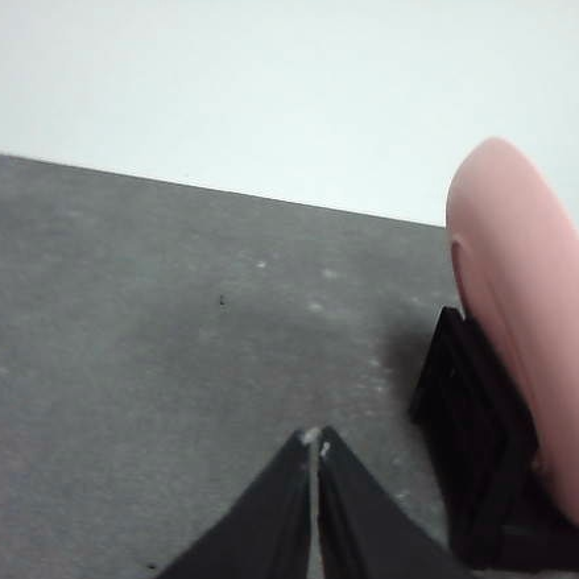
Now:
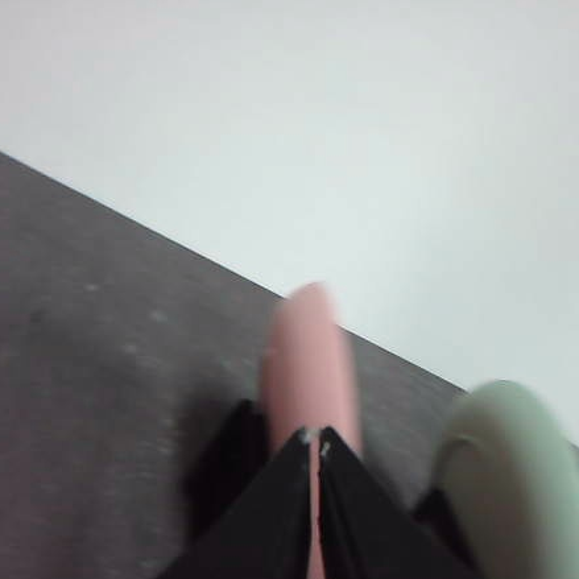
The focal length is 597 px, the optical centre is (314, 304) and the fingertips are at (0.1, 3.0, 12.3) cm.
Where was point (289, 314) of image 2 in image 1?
[468, 178]
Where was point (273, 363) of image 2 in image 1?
[467, 251]
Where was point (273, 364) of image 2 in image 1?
[467, 252]
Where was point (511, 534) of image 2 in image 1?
out of view
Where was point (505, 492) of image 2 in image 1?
out of view
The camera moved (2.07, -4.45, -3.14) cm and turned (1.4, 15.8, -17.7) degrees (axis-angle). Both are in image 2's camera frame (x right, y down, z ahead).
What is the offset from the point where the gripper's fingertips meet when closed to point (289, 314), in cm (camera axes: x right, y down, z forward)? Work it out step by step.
In image 1: (468, 178)
Lens distortion: small
Corrected for the turn = (468, 178) rotated by (-1.4, -15.8, 17.7) degrees = (330, 223)
Shift in y = 223 - 314 = -91 px
Pixels from centre = 223 - 304 = -81 px
Depth = (focal length · move down - pixels from centre · move ahead) / shift = (597 · (-4.45) - (-81) · (-3.14)) / (-91) = (-2656.65 - 254.34) / (-91) = -2910.99 / (-91) = 32.0 cm
Right of the camera = (x - centre x) · depth / focal length = (289 - 314) · 32.0 / 597 = -1.3 cm
Down from the camera = (y - centre y) · depth / focal length = (314 - 304) · 32.0 / 597 = 0.5 cm
From the fingertips = (right, down, depth) - fingertips = (-1.3, 0.5, 32.0) - (0.1, 3.0, 12.3) = (-1.4, -2.5, 19.7) cm
Between the fingers? no
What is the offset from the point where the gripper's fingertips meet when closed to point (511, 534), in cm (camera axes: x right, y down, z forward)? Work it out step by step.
In image 1: out of view, so can't triangulate
Estimated depth ≈ 34.5 cm
Right of the camera = (x - centre x) · depth / focal length = (511 - 314) · 34.5 / 597 = 11.4 cm
Down from the camera = (y - centre y) · depth / focal length = (534 - 304) · 34.5 / 597 = 13.3 cm
From the fingertips = (right, down, depth) - fingertips = (11.4, 13.3, 34.5) - (0.1, 3.0, 12.3) = (11.3, 10.3, 22.2) cm
Between the fingers? no
